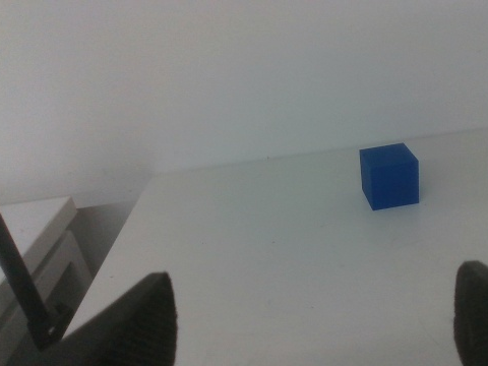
Operator: How much further along its pointing direction must the tool tip go to reach the level of the blue cube @ (x=388, y=162)? Give it in centimeters.
Robot: Still 34.7 cm.
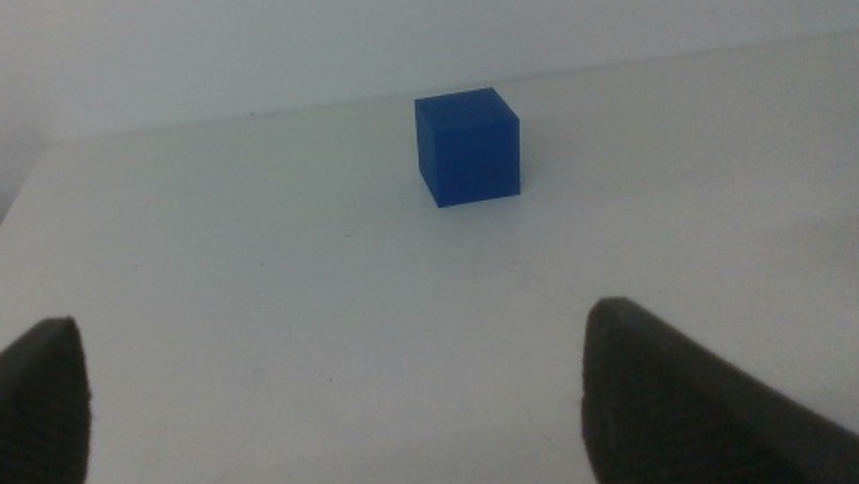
Operator: How much further along its pointing direction must the tool tip go to reach the level of the blue cube @ (x=466, y=121)? Give it in centimeters.
Robot: Still 34.6 cm.
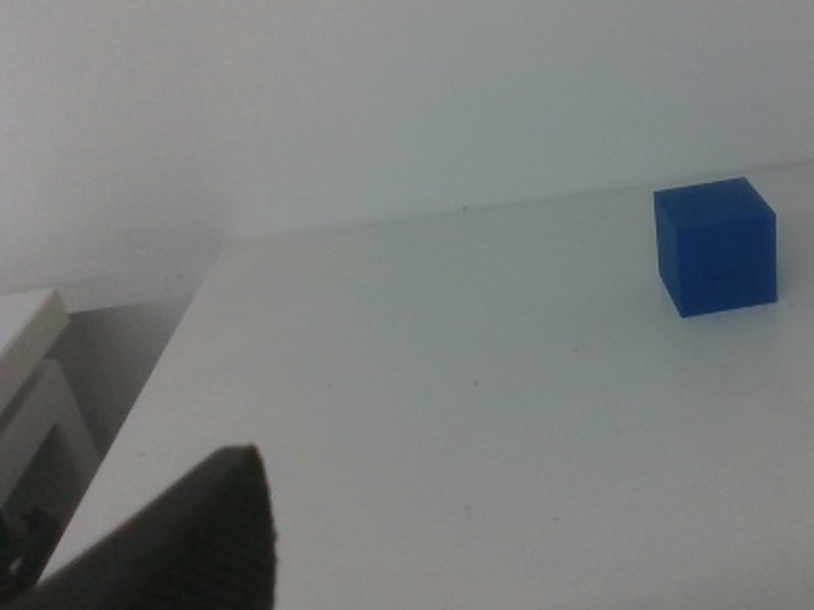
Operator: How much further along its pointing direction must the tool tip go to reach the level of the blue cube @ (x=714, y=217)? Give it in centimeters.
Robot: Still 34.6 cm.
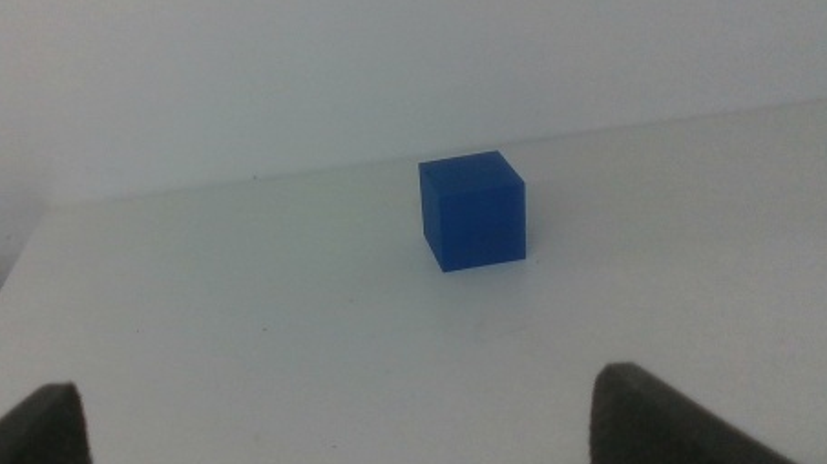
Operator: How much further along its pointing direction must the tool tip go to reach the level of the blue cube @ (x=471, y=185)? Give it in centimeters.
Robot: Still 34.6 cm.
